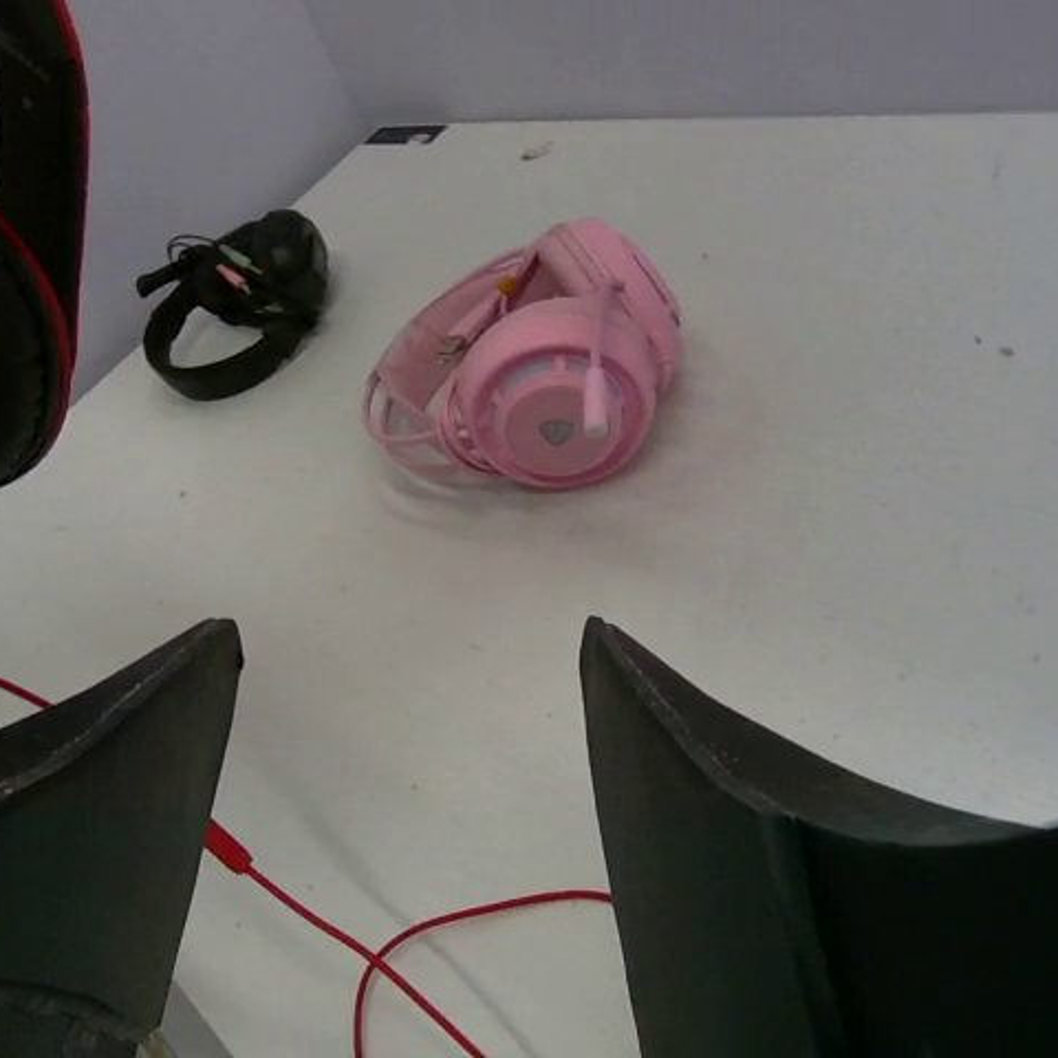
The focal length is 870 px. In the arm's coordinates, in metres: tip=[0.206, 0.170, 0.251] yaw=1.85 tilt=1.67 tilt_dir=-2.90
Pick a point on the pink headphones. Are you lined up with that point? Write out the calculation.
Pink headphones: at (525, 375)
Spot straight below the gripper: (681, 1027)
Gap right in the image ≈ -0.008 m
Gap up in the image ≈ 0.272 m
Image right, in the arm's axes = (cos(yaw), sin(yaw)) = (cos(1.85), sin(1.85)) = (-0.276, 0.961)
Image up, in the arm's axes = (-sin(yaw), cos(yaw)) = (-0.961, -0.276)
Move = gap right × image right + gap up × image up = -0.008 × (-0.276, 0.961) + 0.272 × (-0.961, -0.276) = (-0.259, -0.083) m
Goal = tip + move = (0.206, 0.170) + (-0.259, -0.083) = (-0.053, 0.087) m
Distance to move = √((-0.259)² + (-0.083)²) = 0.272 m
Lined up (within 0.02 m)? 0.272 ≥ 0.02, so no
